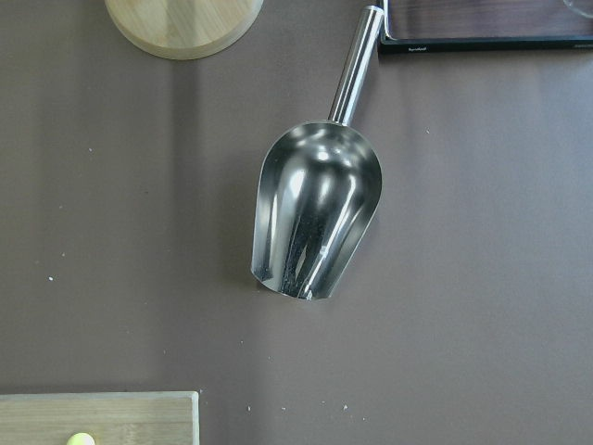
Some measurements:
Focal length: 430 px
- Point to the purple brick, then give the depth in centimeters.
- I can't tell, because I don't see any purple brick.
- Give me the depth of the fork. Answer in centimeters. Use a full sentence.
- I'd need a view that shows the fork, and this one doesn't.
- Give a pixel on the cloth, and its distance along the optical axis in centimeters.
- This photo doesn't show any cloth.
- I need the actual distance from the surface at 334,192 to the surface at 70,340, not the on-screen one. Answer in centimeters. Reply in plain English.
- Straight-line distance, the surface at 334,192 to the surface at 70,340: 26.1 centimetres.
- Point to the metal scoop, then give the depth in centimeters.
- 315,218, 34.9 centimetres
